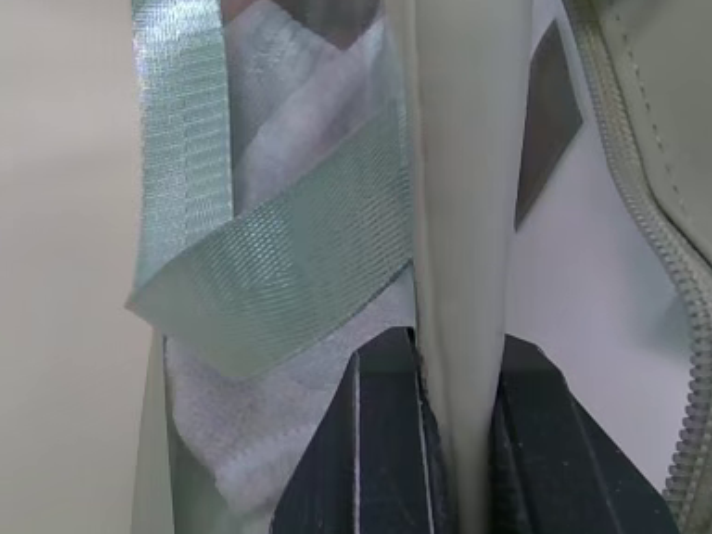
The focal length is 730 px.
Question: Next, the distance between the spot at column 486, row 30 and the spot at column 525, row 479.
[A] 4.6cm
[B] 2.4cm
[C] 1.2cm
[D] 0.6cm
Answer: [A] 4.6cm

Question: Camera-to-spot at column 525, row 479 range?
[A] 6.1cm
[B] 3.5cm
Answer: [A] 6.1cm

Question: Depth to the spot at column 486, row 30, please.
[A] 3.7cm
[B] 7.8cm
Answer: [B] 7.8cm

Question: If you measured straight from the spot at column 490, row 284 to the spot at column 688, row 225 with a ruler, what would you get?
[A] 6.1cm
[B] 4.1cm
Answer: [B] 4.1cm

